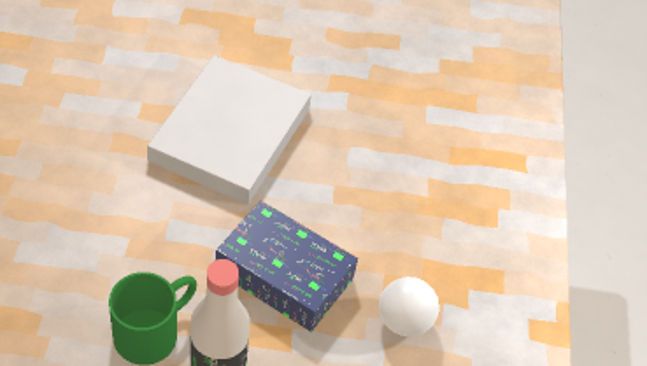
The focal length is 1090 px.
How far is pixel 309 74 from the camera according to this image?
4.893 feet

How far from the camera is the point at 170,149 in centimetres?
134.9

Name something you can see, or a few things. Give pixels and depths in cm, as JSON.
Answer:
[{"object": "box", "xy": [288, 265], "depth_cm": 124.9}, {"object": "mug", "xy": [146, 309], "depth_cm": 124.2}, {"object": "bottle", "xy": [220, 338], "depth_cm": 106.5}, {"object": "ball", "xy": [409, 307], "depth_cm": 121.4}]

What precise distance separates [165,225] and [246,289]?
134 millimetres

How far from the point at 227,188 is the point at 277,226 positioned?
0.332 feet

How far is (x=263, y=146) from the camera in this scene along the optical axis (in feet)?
4.486

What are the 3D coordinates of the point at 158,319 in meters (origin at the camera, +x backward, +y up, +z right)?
(-1.235, -0.157, -0.188)

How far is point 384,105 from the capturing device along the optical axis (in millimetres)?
1470

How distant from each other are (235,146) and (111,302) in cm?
29.5

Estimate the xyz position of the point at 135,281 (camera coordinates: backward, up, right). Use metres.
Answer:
(-1.189, -0.108, -0.207)

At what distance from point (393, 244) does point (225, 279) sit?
369mm

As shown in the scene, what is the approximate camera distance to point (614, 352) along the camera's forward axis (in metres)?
2.136

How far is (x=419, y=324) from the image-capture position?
4.002ft

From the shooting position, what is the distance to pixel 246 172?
1340 millimetres

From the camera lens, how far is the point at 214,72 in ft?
4.704
